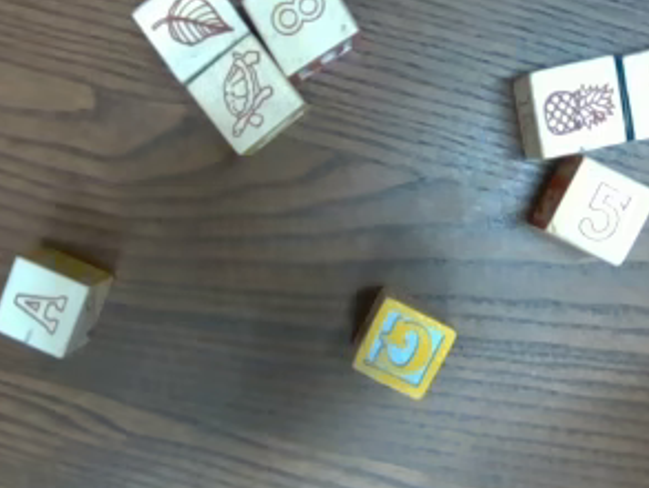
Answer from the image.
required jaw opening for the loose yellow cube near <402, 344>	31 mm
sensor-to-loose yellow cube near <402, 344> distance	265 mm
